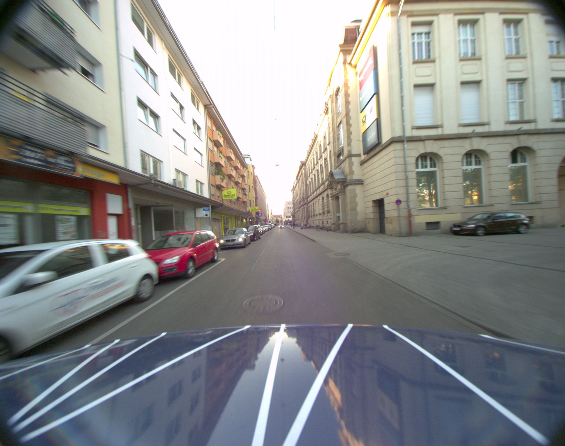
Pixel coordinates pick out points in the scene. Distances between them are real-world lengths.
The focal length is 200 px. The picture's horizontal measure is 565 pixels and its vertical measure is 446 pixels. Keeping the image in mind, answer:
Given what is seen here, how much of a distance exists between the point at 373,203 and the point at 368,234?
293cm

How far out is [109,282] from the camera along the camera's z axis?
11.7 ft

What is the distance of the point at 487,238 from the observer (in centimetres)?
1198

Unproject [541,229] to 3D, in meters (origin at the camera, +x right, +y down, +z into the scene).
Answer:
(18.84, 0.29, 14.50)

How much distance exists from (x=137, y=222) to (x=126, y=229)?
3.47 metres

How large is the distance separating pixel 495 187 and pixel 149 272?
70.3 ft

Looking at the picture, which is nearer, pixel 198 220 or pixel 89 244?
pixel 89 244

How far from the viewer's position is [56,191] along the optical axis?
700 cm

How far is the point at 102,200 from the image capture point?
8623mm

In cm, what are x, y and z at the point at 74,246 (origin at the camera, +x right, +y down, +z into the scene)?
(-890, 89, 842)

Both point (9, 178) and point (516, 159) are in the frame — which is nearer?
point (9, 178)

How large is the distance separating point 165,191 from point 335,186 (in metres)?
18.1

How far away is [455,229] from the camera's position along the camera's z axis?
12880 millimetres

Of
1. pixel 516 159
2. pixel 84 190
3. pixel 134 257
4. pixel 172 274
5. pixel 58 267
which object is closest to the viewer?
pixel 58 267

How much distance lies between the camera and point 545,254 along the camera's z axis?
23.5 ft

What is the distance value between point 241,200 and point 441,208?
32575mm

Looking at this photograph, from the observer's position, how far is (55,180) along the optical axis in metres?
6.85

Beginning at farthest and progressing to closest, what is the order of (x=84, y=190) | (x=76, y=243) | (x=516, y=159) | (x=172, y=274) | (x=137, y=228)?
(x=516, y=159)
(x=137, y=228)
(x=76, y=243)
(x=84, y=190)
(x=172, y=274)

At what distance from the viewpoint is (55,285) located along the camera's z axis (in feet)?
9.43

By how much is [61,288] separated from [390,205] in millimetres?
16956

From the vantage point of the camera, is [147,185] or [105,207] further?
[147,185]

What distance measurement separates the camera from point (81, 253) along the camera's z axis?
11.0ft

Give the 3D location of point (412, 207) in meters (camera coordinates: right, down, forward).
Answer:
(9.37, -1.30, 14.41)
